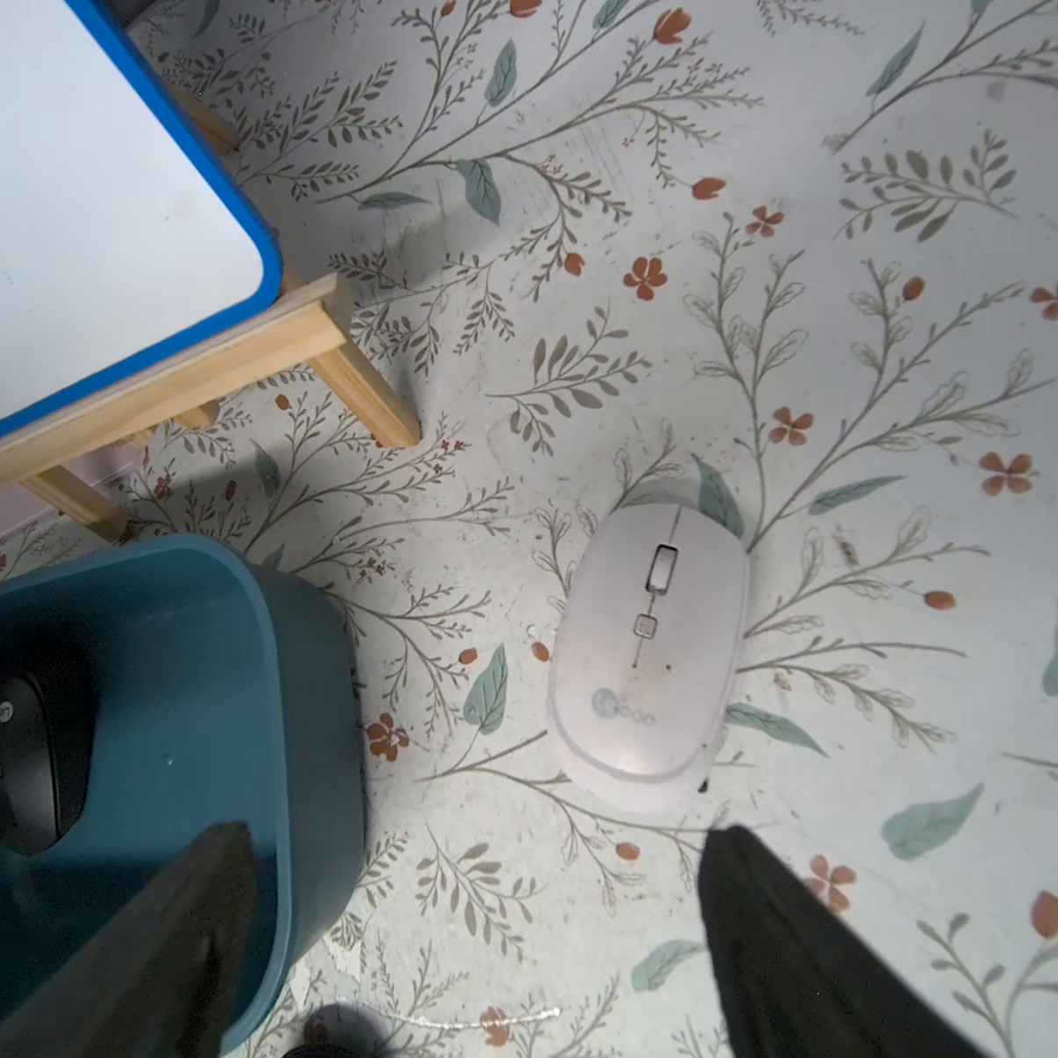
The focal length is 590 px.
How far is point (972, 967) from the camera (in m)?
0.17
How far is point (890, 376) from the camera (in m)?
0.20
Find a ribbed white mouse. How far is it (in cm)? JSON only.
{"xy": [651, 629], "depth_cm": 19.5}
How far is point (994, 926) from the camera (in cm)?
17.4
